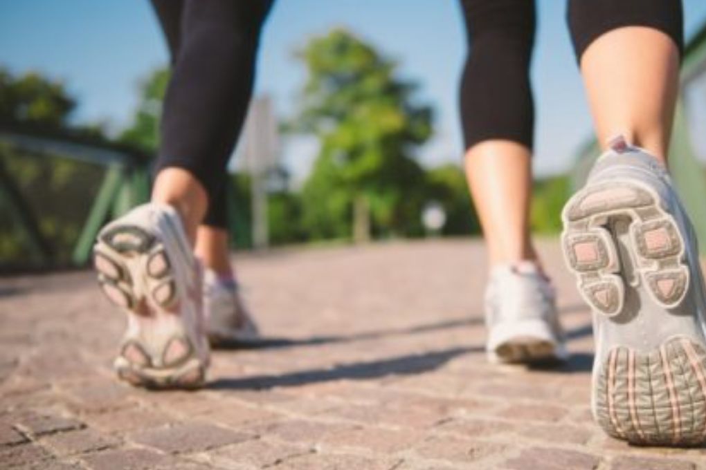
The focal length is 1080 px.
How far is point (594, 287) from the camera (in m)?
0.892
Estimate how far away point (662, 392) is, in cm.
88.4
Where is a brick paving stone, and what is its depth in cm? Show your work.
Pixel: (187, 437)
Edge pixels: (129, 437), (250, 436)
Size in the image = sqrt((250 - 129)^2 + (437 - 436)^2) = 121 px
Real size: about 10.8 cm
Depth = focal length * real size / size in the image = 1080 * 10.8 / 121 = 96.4 cm
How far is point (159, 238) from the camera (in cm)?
103.7
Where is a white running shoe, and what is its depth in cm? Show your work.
Pixel: (644, 305)
Edge pixels: (612, 144), (674, 444)
Size in the image = sqrt((674 - 612)^2 + (444 - 144)^2) = 306 px
Real size: about 25.2 cm
Depth = focal length * real size / size in the image = 1080 * 25.2 / 306 = 88.9 cm
